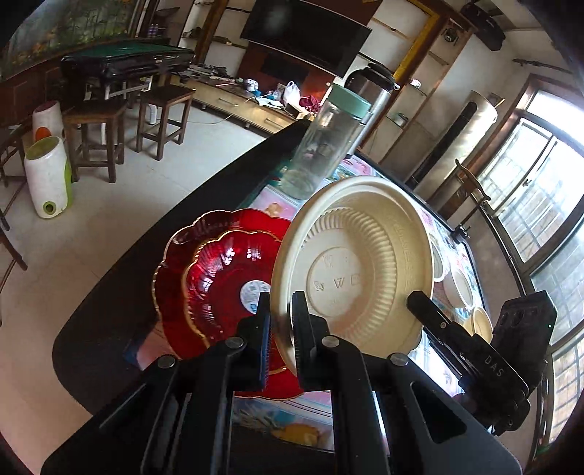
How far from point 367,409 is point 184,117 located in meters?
1.831

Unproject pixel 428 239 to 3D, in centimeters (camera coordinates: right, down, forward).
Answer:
(12.3, 0.0, 15.8)

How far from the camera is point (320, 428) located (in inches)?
6.79

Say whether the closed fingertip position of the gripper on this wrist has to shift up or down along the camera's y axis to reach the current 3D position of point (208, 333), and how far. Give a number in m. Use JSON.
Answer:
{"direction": "down", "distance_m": 0.048}

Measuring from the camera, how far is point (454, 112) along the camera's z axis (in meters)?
1.590

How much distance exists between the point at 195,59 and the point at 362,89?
8.827ft

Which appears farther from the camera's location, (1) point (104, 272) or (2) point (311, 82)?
(2) point (311, 82)

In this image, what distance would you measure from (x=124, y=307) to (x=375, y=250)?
0.785ft

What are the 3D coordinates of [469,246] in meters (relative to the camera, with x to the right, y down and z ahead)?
(0.843, 0.032, 0.743)

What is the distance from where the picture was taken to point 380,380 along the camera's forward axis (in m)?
0.062

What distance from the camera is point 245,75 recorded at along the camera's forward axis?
2122 millimetres

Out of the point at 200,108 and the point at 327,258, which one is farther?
the point at 200,108

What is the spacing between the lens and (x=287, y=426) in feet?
0.542

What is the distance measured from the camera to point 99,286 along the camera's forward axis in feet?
0.567

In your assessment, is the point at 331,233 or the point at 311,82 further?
the point at 311,82

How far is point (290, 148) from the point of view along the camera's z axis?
1.685 feet

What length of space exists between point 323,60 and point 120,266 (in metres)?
2.466

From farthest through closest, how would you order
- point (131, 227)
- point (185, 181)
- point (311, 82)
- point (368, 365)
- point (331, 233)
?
1. point (311, 82)
2. point (185, 181)
3. point (131, 227)
4. point (331, 233)
5. point (368, 365)

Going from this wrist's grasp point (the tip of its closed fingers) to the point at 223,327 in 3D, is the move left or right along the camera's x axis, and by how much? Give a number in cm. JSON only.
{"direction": "left", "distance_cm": 5.6}

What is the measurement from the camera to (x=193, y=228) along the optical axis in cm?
21.6

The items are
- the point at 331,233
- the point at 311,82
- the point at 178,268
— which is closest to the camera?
the point at 331,233

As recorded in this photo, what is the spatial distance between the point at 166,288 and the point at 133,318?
5.6cm

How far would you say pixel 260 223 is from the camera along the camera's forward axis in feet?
0.882

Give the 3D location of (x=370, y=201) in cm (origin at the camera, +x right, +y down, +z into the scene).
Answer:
(6.8, -2.8, 15.8)

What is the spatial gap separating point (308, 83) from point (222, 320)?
2.550 metres

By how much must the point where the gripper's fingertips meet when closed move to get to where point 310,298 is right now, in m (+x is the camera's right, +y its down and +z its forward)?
(0.022, 0.008, 0.028)

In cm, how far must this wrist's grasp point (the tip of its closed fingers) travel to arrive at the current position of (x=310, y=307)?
3.8
